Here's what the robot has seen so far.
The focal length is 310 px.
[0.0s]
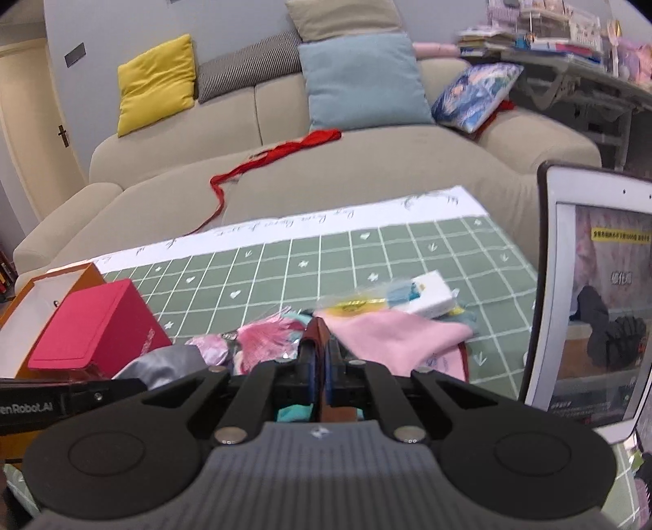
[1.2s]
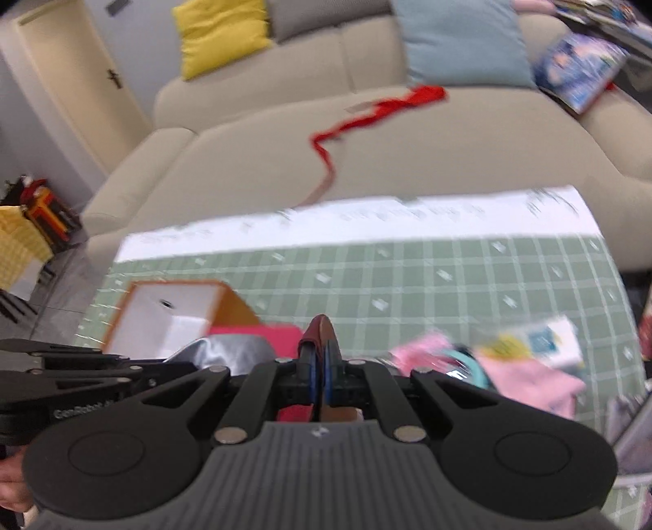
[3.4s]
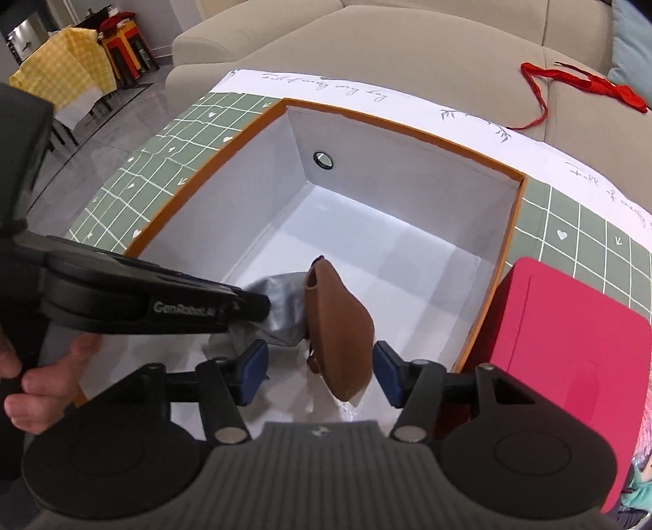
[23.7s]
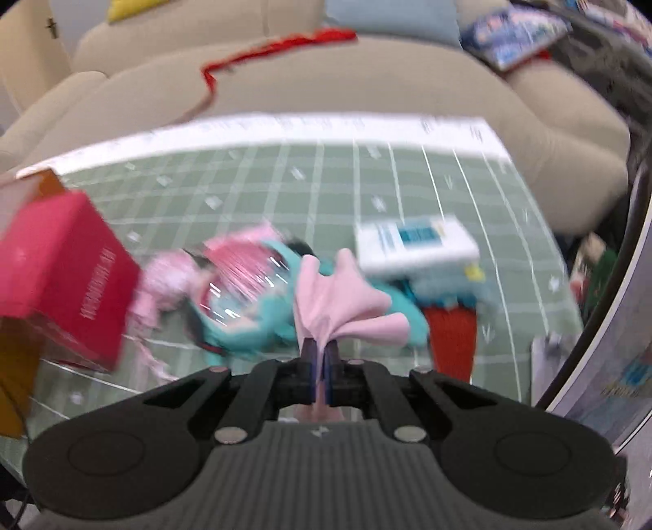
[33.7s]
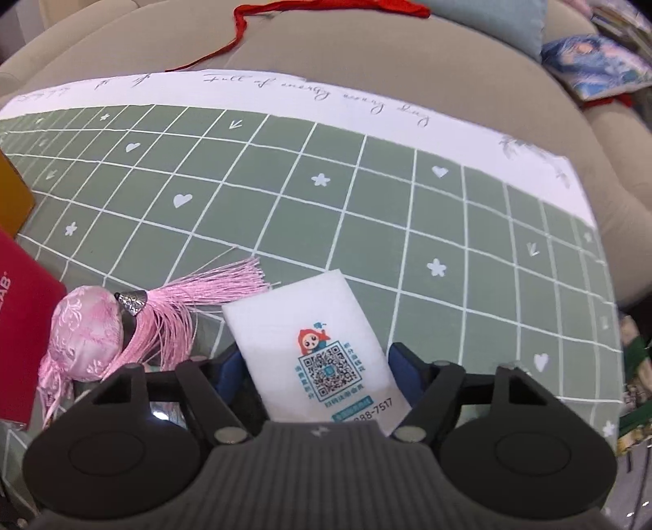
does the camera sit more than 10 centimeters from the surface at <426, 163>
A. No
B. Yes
B. Yes
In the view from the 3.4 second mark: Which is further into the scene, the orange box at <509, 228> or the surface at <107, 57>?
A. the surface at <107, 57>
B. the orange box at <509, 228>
A. the surface at <107, 57>
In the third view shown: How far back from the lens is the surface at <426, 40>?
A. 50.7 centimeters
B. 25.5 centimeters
A. 50.7 centimeters
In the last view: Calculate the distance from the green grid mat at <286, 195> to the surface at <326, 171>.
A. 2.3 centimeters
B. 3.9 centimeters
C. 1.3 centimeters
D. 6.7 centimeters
B. 3.9 centimeters
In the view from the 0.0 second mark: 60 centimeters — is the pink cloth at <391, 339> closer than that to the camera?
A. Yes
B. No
A. Yes
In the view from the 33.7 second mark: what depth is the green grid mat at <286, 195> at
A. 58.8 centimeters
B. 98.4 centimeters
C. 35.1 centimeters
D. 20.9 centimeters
D. 20.9 centimeters
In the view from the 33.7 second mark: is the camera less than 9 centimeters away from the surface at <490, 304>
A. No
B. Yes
A. No
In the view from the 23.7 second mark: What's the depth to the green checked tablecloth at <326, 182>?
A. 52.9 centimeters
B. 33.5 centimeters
B. 33.5 centimeters
